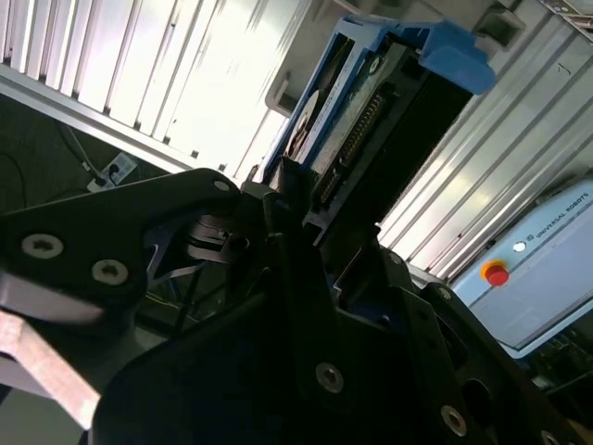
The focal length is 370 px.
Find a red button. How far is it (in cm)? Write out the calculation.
Position in the image: (497, 275)
Opposite edges: (488, 267), (504, 283)
Size in the image = √((504 - 488)² + (283 - 267)²) = 23 px
True size ≈ 3.0 cm
Depth = focal length × true size / size in the image = 370 × 3.0 / 23 = 48.3 cm
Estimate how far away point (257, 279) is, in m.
0.097
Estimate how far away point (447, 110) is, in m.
0.105
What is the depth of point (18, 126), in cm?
134.8
